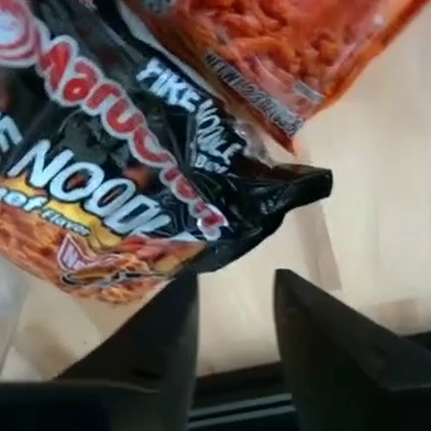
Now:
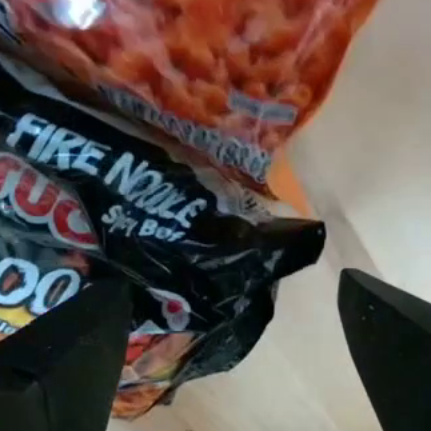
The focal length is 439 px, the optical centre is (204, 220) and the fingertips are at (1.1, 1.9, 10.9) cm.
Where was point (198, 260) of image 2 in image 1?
[238, 189]
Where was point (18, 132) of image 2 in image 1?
[147, 70]
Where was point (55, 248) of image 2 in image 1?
[124, 161]
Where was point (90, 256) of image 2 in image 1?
[150, 172]
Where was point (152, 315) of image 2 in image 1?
[189, 226]
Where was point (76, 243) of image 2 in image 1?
[146, 160]
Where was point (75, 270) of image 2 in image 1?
[133, 181]
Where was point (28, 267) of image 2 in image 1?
[96, 172]
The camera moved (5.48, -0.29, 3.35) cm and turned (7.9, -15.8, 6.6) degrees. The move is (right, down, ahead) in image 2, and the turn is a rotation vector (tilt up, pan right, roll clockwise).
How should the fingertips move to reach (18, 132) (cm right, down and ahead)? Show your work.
Match in image 1: (147, 70)
Lens distortion: small
With the camera's turn undone = (147, 70) rotated by (-7.9, 15.8, -6.6) degrees = (256, 136)
Disparity in x = 256 - 18 = 238 px
Pixels from centre = 256 - 204 = 52 px
Depth = (focal length * move right - pixels from centre * move ahead) / disparity = (439 * 5.48 - 52 * 3.35) / 238 = (2405.72 - 174.2) / 238 = 2231.52 / 238 = 9.4 cm
Right of the camera = (x - centre x) * depth / focal length = (18 - 204) * 9.4 / 439 = -4.0 cm
Down from the camera = (y - centre y) * depth / focal length = (132 - 220) * 9.4 / 439 = -1.9 cm
From the fingertips = (right, down, depth) - fingertips = (-4.0, -1.9, 9.4) - (1.1, 1.9, 10.9) = (-5.1, -3.8, -1.5) cm
Between the fingers? no
